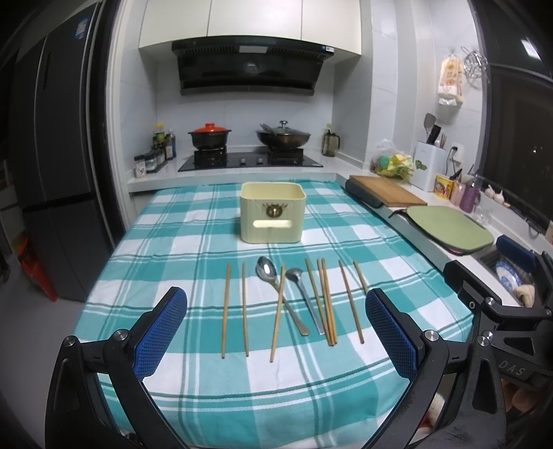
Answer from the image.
The estimated depth of the point at column 181, row 151 from the camera is 131.8 cm.
The estimated depth of the point at column 319, row 91 from the camera is 128.6 cm.
The estimated depth of the point at column 157, row 78 from the camera is 100.3 cm.
The estimated depth of the point at column 279, row 168 from the camera is 101.7 cm.
